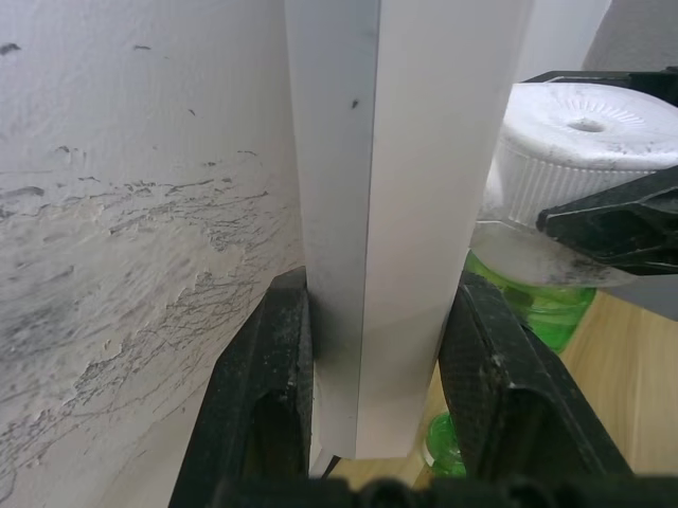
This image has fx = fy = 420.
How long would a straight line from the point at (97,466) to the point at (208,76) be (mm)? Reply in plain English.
Around 116 mm, point to point.
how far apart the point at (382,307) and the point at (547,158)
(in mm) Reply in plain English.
Straight line: 61 mm.
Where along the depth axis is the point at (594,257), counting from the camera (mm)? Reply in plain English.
Its depth is about 107 mm.
